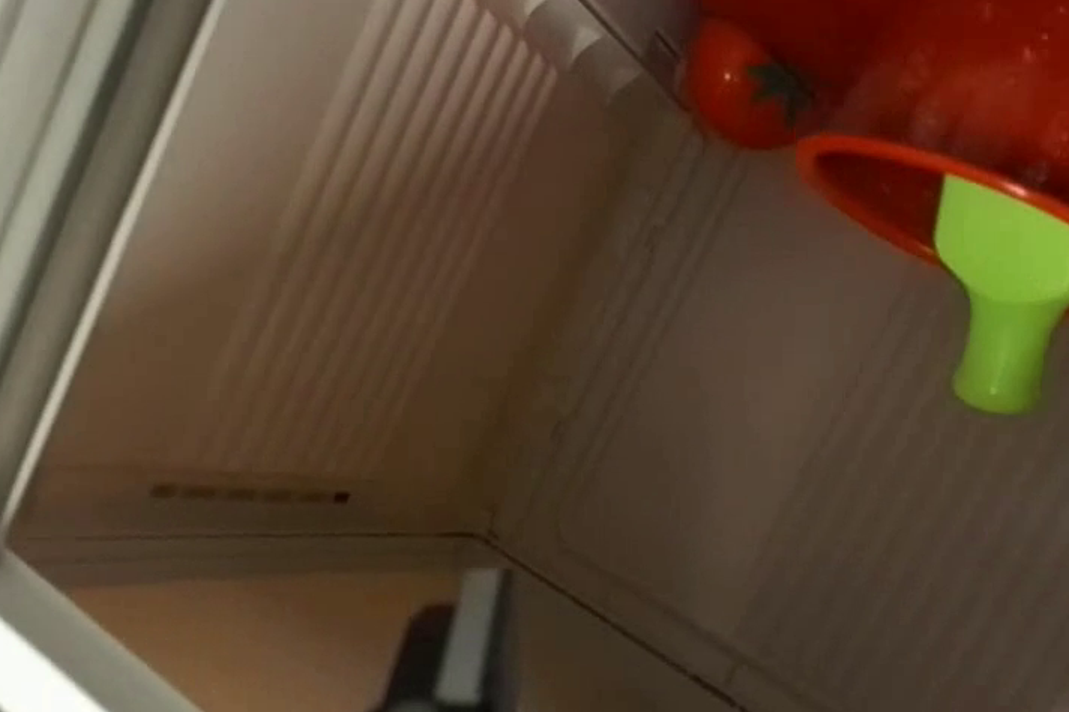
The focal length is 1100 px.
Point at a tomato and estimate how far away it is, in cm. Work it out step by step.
Pixel: (746, 95)
Endpoints: (710, 128), (769, 54)
Span in pixels = sqrt((769 - 710)^2 + (128 - 54)^2) = 95 px
Real span ≈ 3.8 cm
Distance = focal length * real span / span in pixels = 1100 * 3.8 / 95 = 44.0 cm
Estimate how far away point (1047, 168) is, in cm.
20.6
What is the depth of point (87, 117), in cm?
21.2
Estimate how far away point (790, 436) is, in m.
0.469
